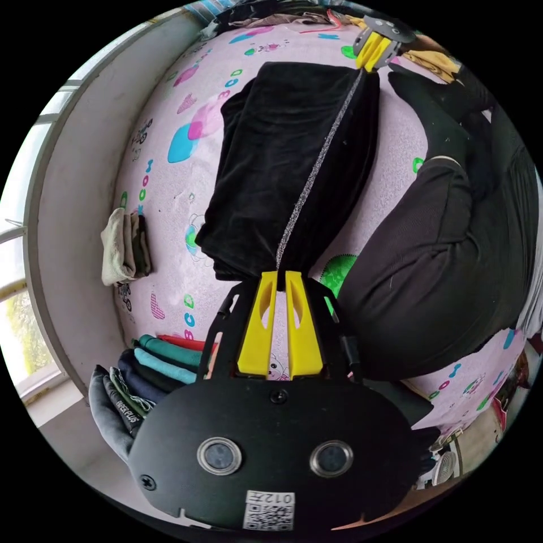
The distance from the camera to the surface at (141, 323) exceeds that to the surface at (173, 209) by 200 millimeters.
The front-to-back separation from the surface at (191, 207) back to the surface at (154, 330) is 186 millimeters.
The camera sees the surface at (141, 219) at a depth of 441 millimeters.
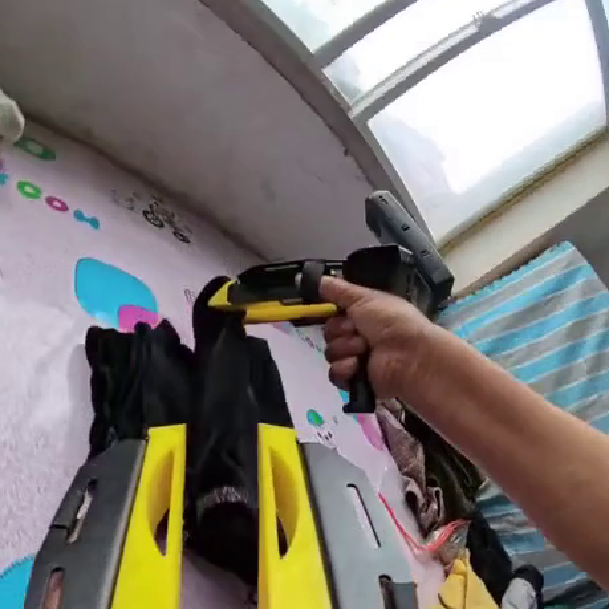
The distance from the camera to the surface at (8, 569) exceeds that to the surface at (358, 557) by 92 millimeters.
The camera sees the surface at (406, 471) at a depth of 1065 millimeters.
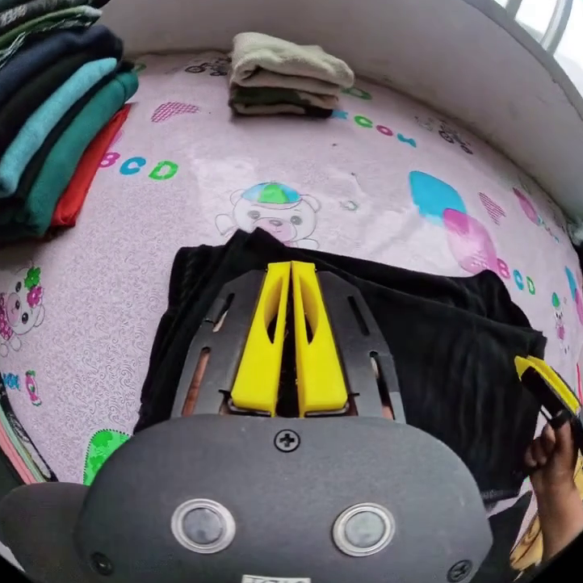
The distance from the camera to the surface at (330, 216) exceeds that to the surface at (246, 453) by 264 millimeters.
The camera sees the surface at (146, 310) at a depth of 228 millimeters.
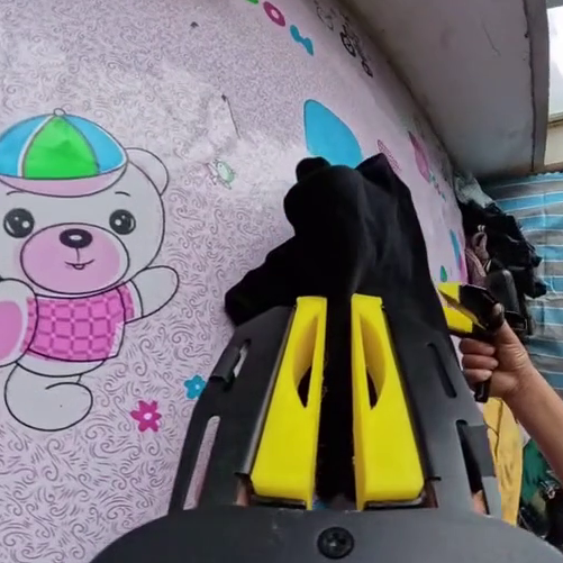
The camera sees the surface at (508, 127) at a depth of 1067 millimeters.
